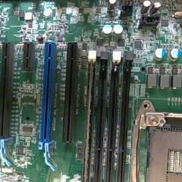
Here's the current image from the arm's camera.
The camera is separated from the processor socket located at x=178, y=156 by 21.9 cm.
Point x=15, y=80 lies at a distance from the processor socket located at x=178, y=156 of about 16.3 cm.
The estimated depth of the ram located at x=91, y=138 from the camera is 22.0 cm.
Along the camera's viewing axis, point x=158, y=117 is 21.9 cm out.
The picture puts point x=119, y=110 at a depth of 22.4 cm.
